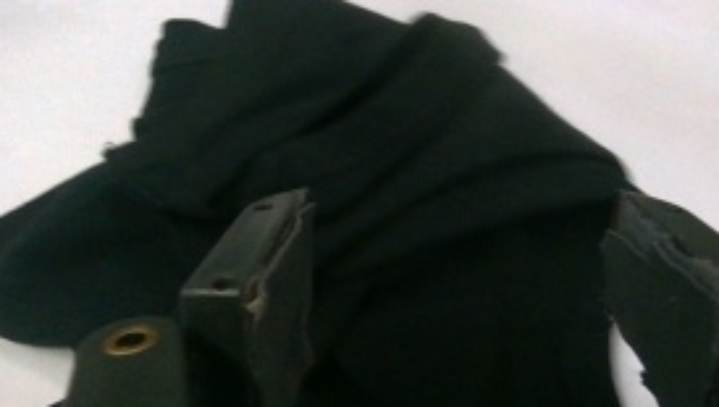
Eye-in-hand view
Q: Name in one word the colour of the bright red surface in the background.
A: White
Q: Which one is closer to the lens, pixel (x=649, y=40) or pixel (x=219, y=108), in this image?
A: Pixel (x=219, y=108).
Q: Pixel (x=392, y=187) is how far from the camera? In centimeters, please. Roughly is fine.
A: 18 centimetres.
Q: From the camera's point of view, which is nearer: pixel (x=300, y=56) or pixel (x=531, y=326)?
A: Pixel (x=531, y=326).
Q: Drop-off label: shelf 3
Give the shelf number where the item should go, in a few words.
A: Shelf 3
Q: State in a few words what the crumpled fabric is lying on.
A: A plain white surface
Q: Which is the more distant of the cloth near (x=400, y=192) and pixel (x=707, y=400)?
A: The cloth near (x=400, y=192).
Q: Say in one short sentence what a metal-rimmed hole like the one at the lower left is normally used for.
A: It is normally used for passing a cord, hook or fastener through.
